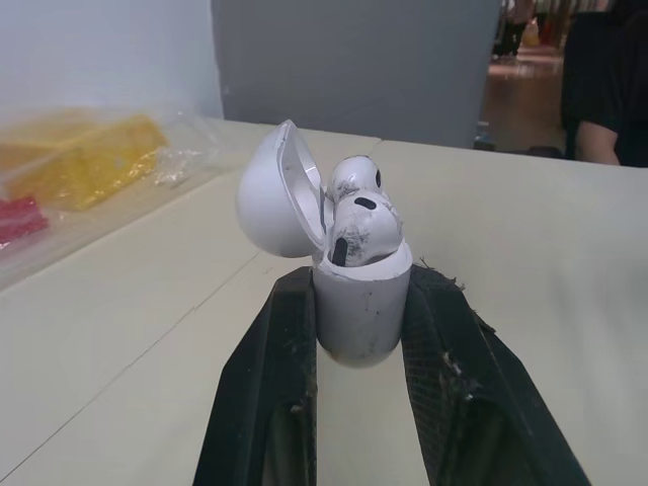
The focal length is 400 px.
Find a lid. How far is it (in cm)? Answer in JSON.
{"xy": [279, 197], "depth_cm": 7.4}
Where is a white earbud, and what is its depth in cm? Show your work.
Pixel: (368, 227)
Edge pixels: (333, 225), (401, 234)
Size in pixels = √((401 − 333)² + (234 − 225)²) = 69 px
Physical size ≈ 1.3 cm
Depth = focal length × physical size ÷ size in pixels = 400 × 1.3 ÷ 69 = 7.5 cm
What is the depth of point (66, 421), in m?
0.215
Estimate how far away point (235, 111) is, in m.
0.866
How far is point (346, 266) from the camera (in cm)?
7.3
